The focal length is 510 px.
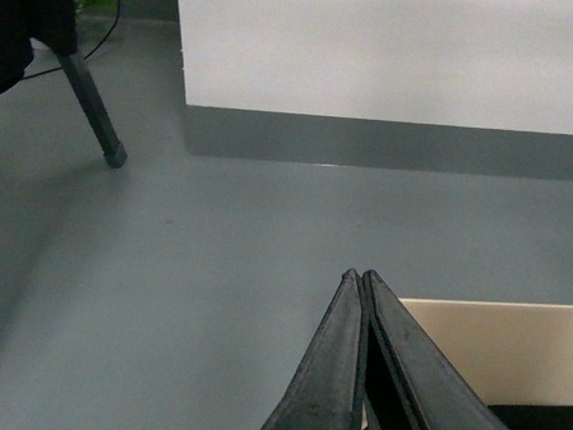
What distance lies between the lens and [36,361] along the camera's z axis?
72.5 centimetres

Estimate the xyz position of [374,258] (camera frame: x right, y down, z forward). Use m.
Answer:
(0.157, 0.077, 0.906)

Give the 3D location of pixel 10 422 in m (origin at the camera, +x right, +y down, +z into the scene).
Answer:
(-0.344, 0.260, 0.656)

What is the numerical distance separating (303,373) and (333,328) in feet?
0.036

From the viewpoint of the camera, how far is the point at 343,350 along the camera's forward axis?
2.98 inches

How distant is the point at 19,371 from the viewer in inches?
28.02

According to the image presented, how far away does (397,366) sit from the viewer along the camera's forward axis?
7.3 centimetres

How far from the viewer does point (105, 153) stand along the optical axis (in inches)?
41.19

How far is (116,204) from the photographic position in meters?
0.995

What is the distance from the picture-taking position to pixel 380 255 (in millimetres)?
913

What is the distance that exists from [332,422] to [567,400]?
0.679 metres

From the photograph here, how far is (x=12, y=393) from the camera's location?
2.255ft

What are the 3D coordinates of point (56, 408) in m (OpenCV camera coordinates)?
(-0.295, 0.249, 0.673)

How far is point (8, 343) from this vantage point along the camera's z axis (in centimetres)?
74.4
